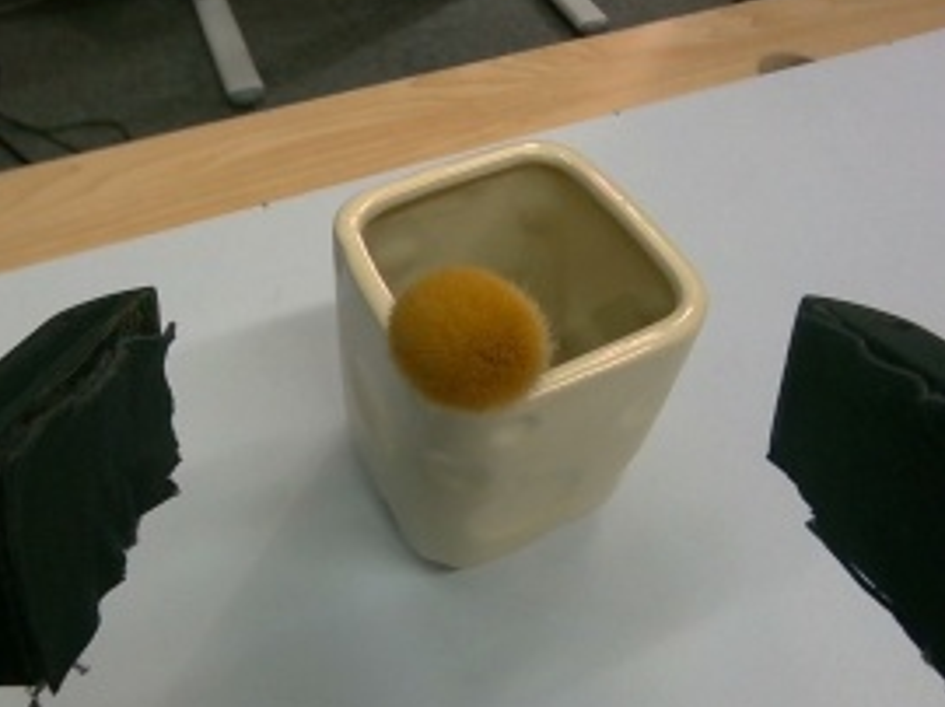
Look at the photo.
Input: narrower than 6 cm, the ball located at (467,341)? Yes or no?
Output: yes
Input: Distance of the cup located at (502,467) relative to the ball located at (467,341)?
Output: I get 6.8 cm.
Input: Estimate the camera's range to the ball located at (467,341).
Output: The depth is 13.1 cm.
